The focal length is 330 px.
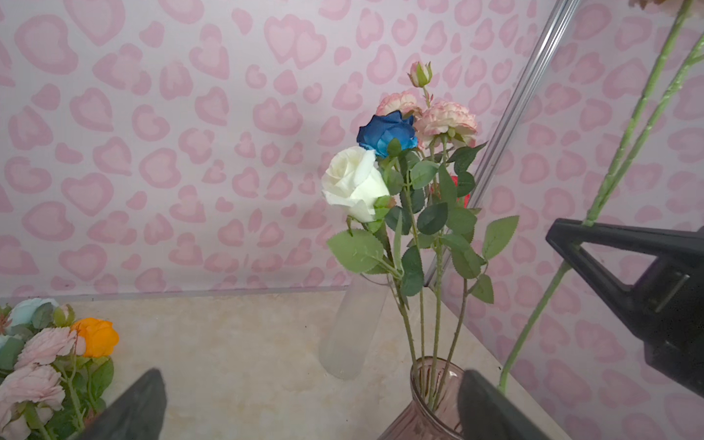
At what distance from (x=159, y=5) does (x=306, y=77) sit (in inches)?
10.28

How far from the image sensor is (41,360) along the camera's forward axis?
0.375 meters

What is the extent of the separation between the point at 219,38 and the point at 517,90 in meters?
0.723

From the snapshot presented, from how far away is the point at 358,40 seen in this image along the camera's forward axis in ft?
2.043

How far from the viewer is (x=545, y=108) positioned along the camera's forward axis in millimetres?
845

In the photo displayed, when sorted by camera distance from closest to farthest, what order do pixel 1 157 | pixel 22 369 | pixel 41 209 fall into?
1. pixel 22 369
2. pixel 1 157
3. pixel 41 209

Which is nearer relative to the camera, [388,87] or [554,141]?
[388,87]

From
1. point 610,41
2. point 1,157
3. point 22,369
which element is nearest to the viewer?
point 22,369

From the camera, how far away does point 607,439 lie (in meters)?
0.748

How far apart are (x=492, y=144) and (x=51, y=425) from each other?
1.009 m

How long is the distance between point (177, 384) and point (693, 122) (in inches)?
38.27

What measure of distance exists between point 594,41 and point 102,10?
94.9 cm

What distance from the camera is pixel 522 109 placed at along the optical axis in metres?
0.872

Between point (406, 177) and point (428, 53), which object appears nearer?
point (406, 177)

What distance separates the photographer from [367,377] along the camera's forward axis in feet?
2.153

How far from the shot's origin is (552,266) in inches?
32.78

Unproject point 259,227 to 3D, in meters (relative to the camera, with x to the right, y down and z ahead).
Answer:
(-0.206, 0.015, 0.697)

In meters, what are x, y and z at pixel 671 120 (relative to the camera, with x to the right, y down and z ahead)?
(0.578, -0.175, 0.682)

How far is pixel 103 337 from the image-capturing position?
1.509 feet

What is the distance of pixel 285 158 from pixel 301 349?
1.169ft

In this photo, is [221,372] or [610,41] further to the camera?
[610,41]

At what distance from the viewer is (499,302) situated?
0.928 m

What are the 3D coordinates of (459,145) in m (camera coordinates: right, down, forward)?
(0.140, -0.094, 0.459)
